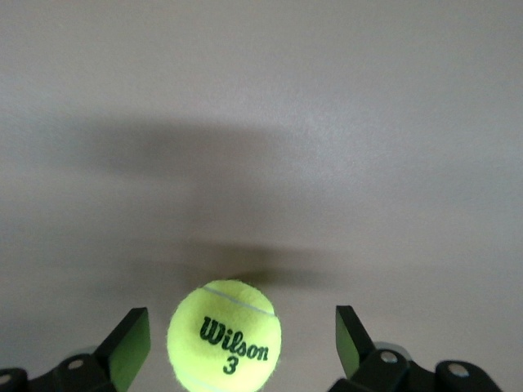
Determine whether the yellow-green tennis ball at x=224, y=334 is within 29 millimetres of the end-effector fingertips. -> yes
